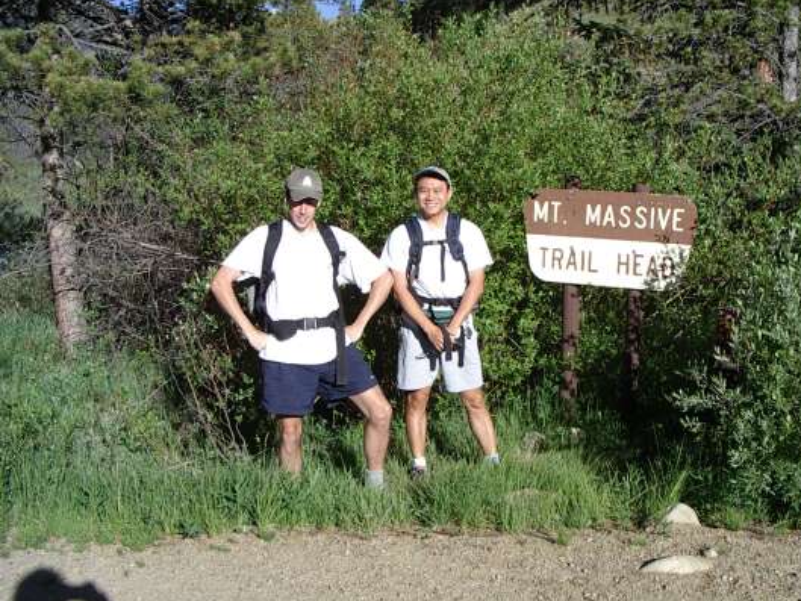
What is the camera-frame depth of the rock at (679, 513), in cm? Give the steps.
Opposite edges: (662, 519), (700, 521)
Actual size parallel to the image plane ≈ 18.6 cm
Size in the image = √((700 - 662)² + (521 - 519)²) = 38 px
Focal length ≈ 1000 px
Distance = focal length · actual size / size in the image = 1000 · 18.6 / 38 = 489.5 cm
